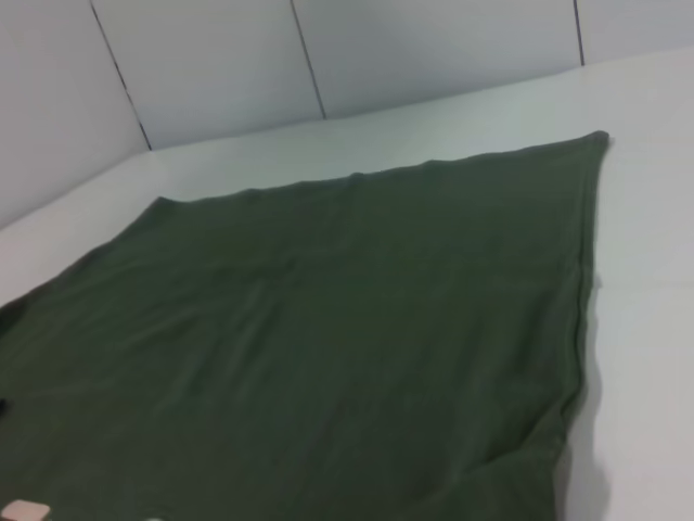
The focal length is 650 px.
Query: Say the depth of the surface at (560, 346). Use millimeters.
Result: Estimated at 334 mm.
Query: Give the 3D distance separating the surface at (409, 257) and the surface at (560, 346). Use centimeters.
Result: About 17.7 cm apart.
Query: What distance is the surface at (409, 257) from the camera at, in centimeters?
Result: Roughly 49.3 cm.
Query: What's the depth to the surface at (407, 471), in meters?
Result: Somewhere near 0.287 m.
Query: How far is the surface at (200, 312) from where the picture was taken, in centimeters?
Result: I'd estimate 50.8 cm.
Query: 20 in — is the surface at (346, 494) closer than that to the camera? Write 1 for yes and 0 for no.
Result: 1
